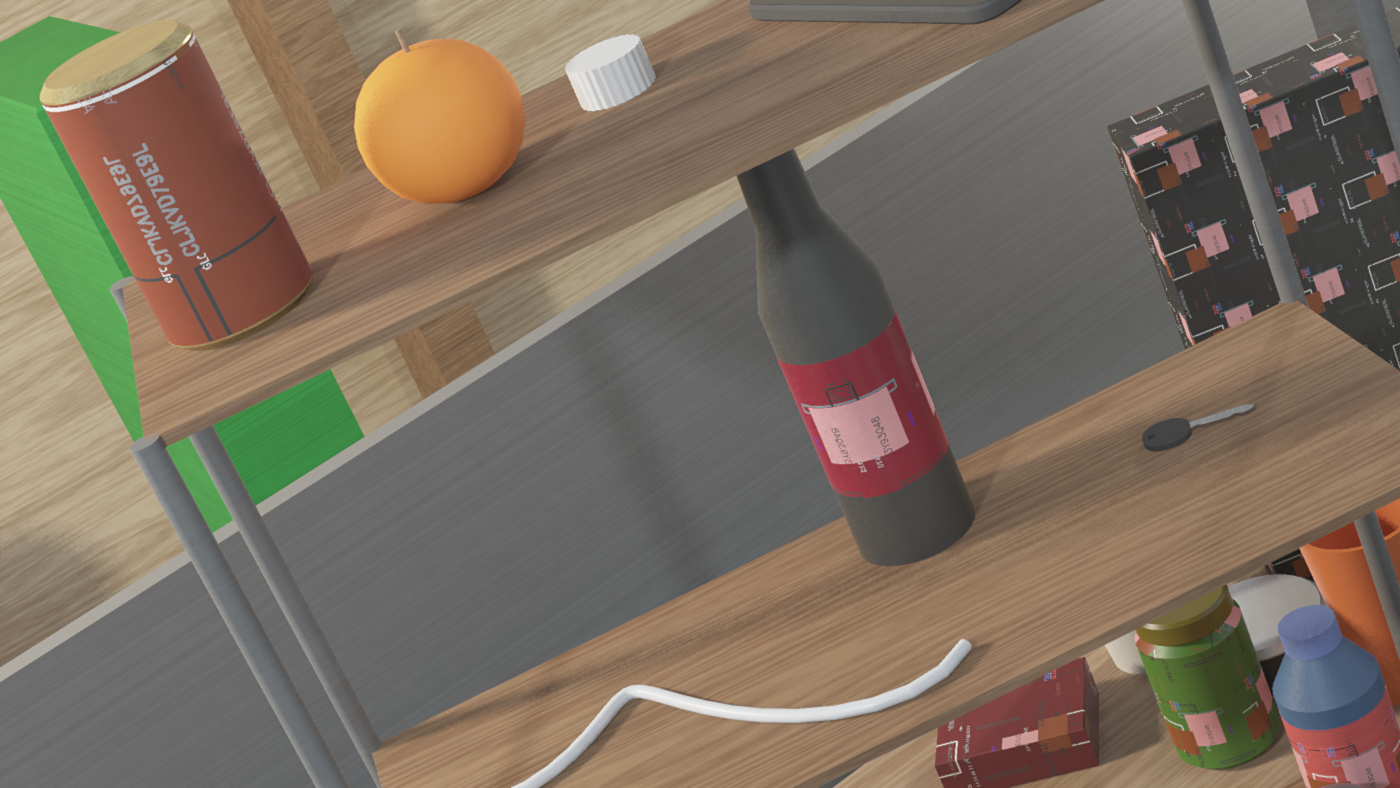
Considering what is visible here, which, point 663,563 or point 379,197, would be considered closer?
point 379,197

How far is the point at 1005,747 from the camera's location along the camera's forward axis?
1.564 m

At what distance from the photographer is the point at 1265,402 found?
4.220 feet

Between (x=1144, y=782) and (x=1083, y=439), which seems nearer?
(x=1083, y=439)

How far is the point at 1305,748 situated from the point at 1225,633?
9.9 centimetres

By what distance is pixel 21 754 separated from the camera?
5.517 ft

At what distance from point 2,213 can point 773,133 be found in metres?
2.835

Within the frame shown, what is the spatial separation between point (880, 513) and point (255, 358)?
34.1cm

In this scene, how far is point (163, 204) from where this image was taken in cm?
106.2

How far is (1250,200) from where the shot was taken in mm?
1341

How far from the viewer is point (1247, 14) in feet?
6.805

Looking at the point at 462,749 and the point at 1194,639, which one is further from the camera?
the point at 1194,639

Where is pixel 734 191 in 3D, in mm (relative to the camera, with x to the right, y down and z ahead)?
(55, -320, 4241)

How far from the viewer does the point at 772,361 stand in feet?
6.272

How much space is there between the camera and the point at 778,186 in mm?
1214

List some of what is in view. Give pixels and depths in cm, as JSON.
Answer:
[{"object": "jar", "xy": [1209, 682], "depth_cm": 148.0}, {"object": "bottle", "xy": [1335, 704], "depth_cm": 137.3}]

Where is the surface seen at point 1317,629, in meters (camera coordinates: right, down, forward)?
(0.316, 0.121, 1.374)
